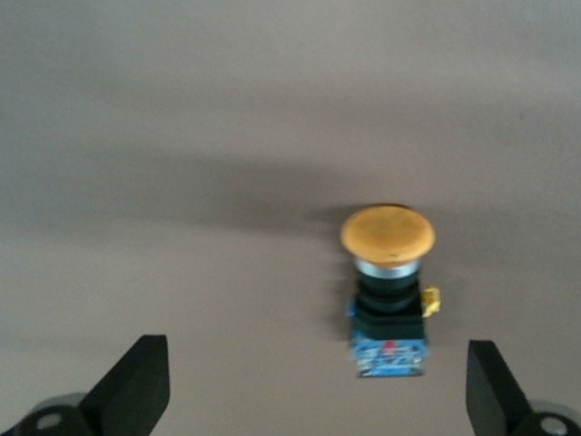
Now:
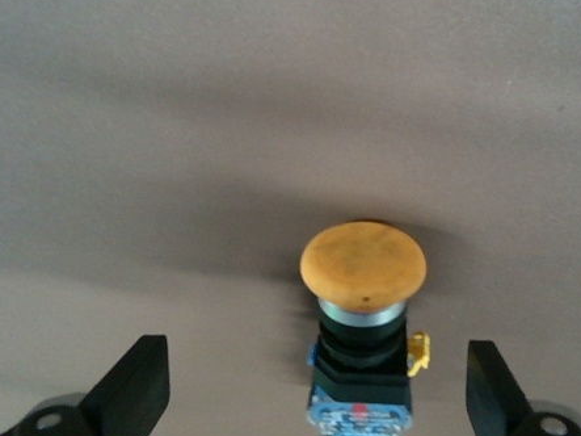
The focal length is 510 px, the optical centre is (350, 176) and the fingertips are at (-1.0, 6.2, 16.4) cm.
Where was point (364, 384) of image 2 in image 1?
[392, 324]
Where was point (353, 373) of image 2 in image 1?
[384, 316]
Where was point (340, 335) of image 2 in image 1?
[373, 287]
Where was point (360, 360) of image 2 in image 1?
[388, 306]
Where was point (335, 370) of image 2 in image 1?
[370, 315]
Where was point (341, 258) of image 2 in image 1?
[371, 229]
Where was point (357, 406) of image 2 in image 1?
[387, 343]
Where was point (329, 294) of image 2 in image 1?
[364, 254]
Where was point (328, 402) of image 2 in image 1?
[365, 341]
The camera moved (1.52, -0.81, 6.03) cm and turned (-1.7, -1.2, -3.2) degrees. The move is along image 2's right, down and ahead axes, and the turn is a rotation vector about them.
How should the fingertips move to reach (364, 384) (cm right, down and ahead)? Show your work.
In image 1: (392, 324)
Lens distortion: small
With the camera's turn undone = (392, 324) rotated by (1.7, 1.2, 3.2) degrees = (395, 310)
Parallax in y = 310 − 384 = -74 px
Pixels from centre = 310 − 176 = 134 px
Depth = (focal length × move down − pixels from centre × move ahead) ÷ parallax = (510 × (-0.81) − 134 × 6.03) ÷ (-74) = (-413.1 − 808.02) ÷ (-74) = -1221.12 ÷ (-74) = 16.5 cm
Right of the camera = (x − centre x) × depth ÷ focal length = (364 − 350) × 16.5 ÷ 510 = 0.5 cm
Down from the camera = (y − centre y) × depth ÷ focal length = (384 − 176) × 16.5 ÷ 510 = 6.7 cm
Offset = (right, down, depth) − fingertips = (0.5, 6.7, 16.5) − (-1.0, 6.2, 16.4) = (1.5, 0.5, 0.1) cm
Between the fingers? yes
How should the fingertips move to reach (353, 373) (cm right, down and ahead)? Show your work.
In image 1: (384, 316)
Lens distortion: small
With the camera's turn undone = (384, 316) rotated by (1.7, 1.2, 3.2) degrees = (387, 302)
Parallax in y = 302 − 373 = -71 px
Pixels from centre = 302 − 176 = 126 px
Depth = (focal length × move down − pixels from centre × move ahead) ÷ parallax = (510 × (-0.81) − 126 × 6.03) ÷ (-71) = (-413.1 − 759.78) ÷ (-71) = -1172.88 ÷ (-71) = 16.5 cm
Right of the camera = (x − centre x) × depth ÷ focal length = (353 − 350) × 16.5 ÷ 510 = 0.1 cm
Down from the camera = (y − centre y) × depth ÷ focal length = (373 − 176) × 16.5 ÷ 510 = 6.4 cm
Offset = (right, down, depth) − fingertips = (0.1, 6.4, 16.5) − (-1.0, 6.2, 16.4) = (1.1, 0.2, 0.1) cm
Between the fingers? yes
